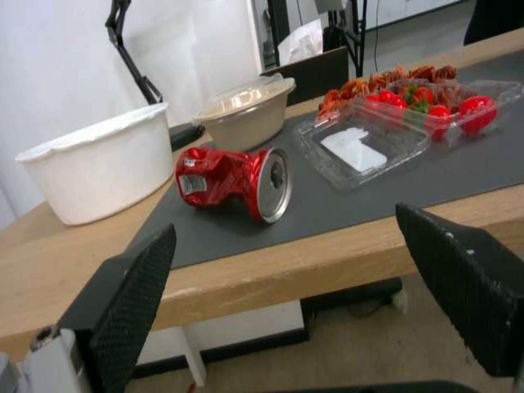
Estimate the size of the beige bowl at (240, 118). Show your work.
True span: about 13.8 cm
Edge pixels: (209, 134), (286, 97)
Span in pixels = sqrt((286 - 209)^2 + (134 - 97)^2) = 85 px
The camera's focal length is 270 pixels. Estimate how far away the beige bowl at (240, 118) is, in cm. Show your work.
Depth = focal length * true span / span in pixels = 270 * 13.8 / 85 = 43.8 cm
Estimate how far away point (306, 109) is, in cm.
60.6
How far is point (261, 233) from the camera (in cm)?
23.2
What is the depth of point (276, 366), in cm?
104.0
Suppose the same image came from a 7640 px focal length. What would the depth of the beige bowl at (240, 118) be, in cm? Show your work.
Depth = focal length * true span / span in pixels = 7640 * 13.8 / 85 = 1240.4 cm
